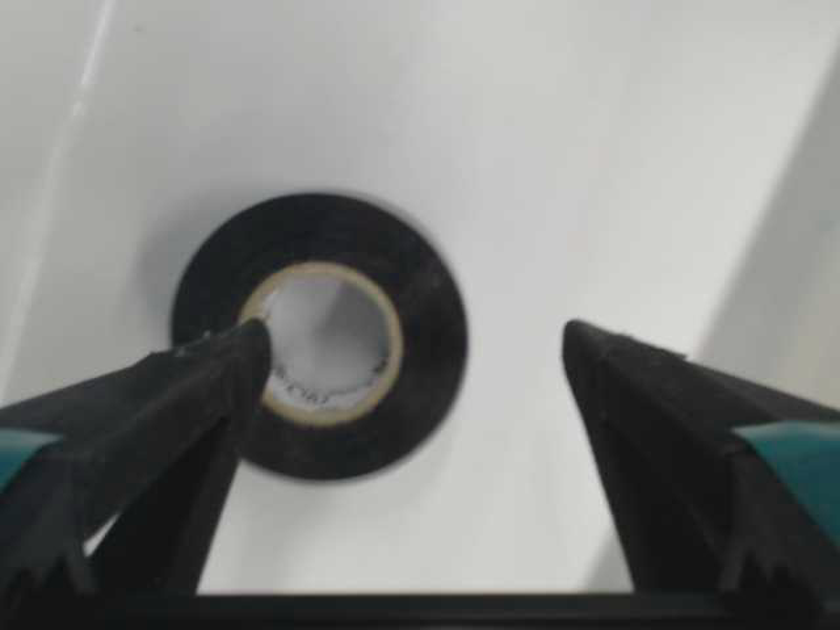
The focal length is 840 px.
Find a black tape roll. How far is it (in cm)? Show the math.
Position in the image: (428, 345)
Edges: (251, 207), (403, 457)
Span in pixels = √((403 - 251)² + (457 - 207)²) = 293 px
True span ≈ 6.7 cm
Depth = focal length × true span / span in pixels = 840 × 6.7 / 293 = 19.2 cm
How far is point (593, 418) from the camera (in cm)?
15.0
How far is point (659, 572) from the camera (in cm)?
12.4
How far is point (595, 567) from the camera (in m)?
0.223
